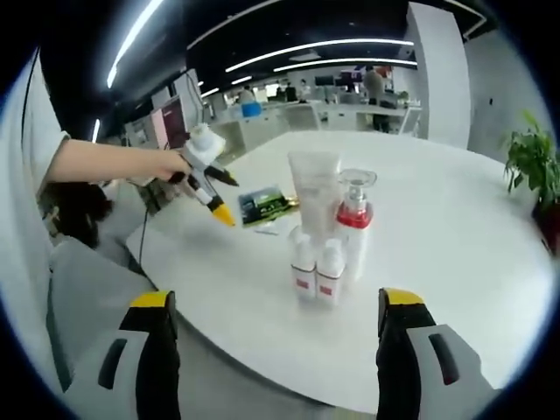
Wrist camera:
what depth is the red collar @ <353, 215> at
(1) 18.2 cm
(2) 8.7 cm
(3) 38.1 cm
(1) 18.2 cm

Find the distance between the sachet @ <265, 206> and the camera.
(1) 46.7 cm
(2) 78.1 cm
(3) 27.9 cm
(1) 46.7 cm

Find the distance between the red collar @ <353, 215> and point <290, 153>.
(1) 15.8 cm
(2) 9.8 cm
(2) 9.8 cm

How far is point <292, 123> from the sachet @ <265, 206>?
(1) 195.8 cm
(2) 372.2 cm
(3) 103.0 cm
(1) 195.8 cm

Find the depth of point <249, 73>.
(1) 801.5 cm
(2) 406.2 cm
(2) 406.2 cm

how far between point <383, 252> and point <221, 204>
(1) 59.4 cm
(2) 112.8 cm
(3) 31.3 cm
(3) 31.3 cm

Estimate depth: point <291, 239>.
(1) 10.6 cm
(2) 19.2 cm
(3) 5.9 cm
(2) 19.2 cm

